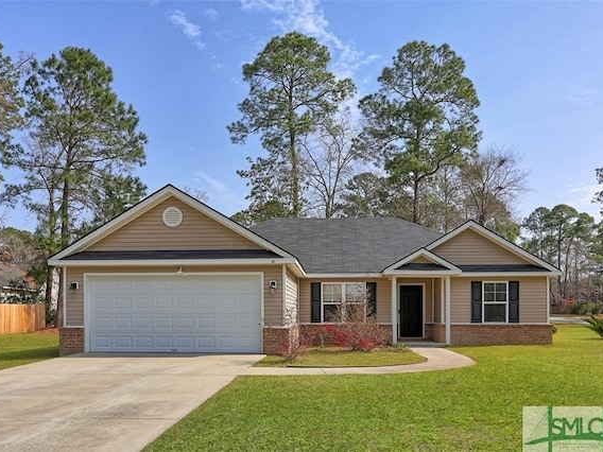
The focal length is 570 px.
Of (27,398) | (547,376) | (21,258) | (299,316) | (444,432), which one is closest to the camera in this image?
(444,432)

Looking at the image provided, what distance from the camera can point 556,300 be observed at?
209 feet

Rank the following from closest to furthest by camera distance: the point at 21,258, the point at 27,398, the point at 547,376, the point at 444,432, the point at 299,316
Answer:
the point at 444,432, the point at 27,398, the point at 547,376, the point at 299,316, the point at 21,258

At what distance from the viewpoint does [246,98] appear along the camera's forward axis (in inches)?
1507

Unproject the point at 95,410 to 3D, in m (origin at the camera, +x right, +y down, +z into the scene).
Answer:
(-3.08, 2.74, 8.43)

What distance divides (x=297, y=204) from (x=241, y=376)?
26.2 m

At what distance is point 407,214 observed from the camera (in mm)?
39410

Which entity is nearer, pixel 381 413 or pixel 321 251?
pixel 381 413

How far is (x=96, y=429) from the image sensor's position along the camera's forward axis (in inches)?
285

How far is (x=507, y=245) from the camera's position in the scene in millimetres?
20565

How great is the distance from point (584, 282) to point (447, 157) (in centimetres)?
4535

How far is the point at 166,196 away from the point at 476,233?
443 inches

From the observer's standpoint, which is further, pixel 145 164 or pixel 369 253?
pixel 145 164

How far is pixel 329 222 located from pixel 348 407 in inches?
700

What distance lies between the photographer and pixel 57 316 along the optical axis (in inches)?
1290

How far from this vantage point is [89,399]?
30.4 ft

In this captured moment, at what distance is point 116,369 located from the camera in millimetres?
12783

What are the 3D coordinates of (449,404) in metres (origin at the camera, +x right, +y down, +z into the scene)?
(2.21, 2.67, 8.54)

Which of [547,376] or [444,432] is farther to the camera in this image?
[547,376]

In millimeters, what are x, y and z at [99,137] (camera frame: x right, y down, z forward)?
(-12074, -5294, 33770)

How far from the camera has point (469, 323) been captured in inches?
795

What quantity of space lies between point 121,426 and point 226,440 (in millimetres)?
1727

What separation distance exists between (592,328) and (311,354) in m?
14.2
